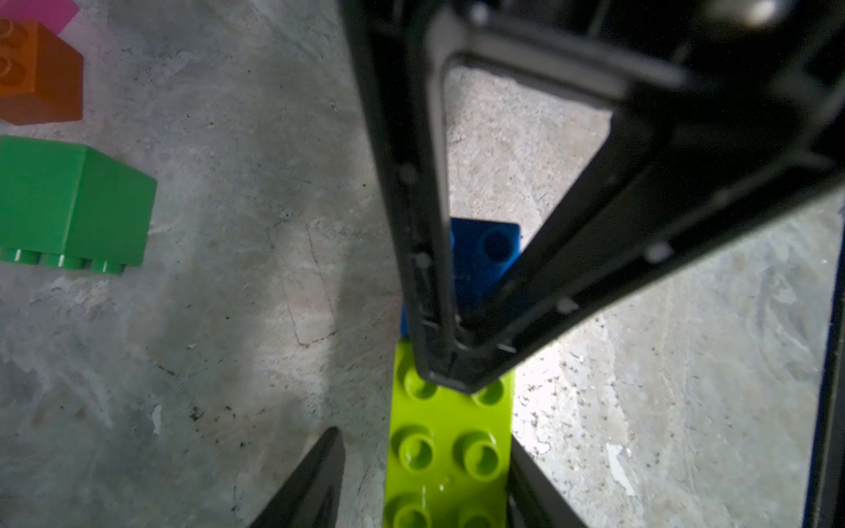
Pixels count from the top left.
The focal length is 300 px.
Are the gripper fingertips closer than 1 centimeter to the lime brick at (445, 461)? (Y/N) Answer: N.
